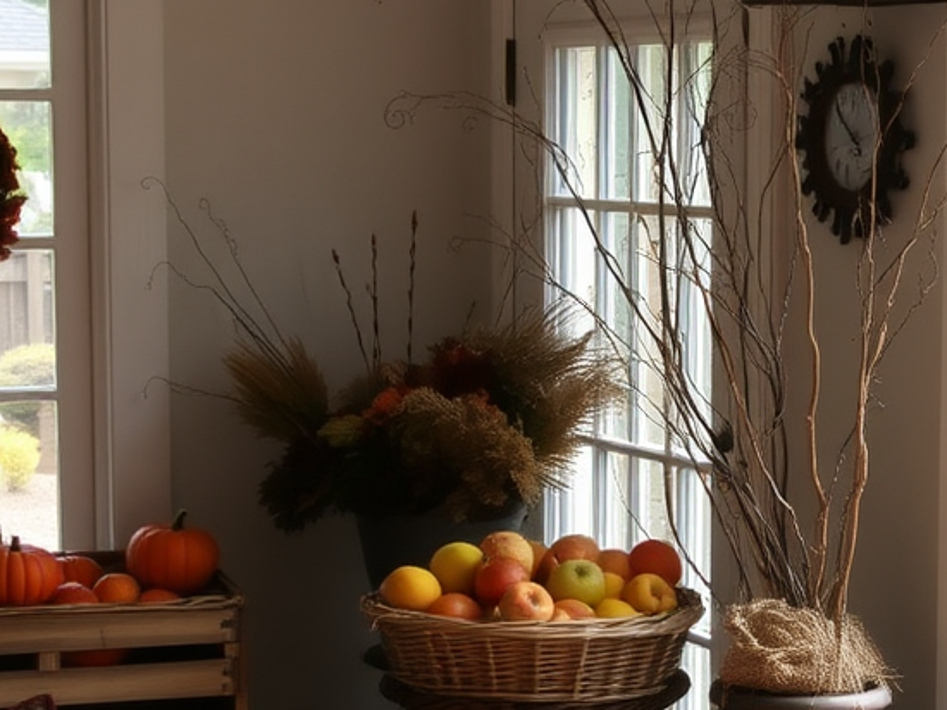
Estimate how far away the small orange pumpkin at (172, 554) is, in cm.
455.5
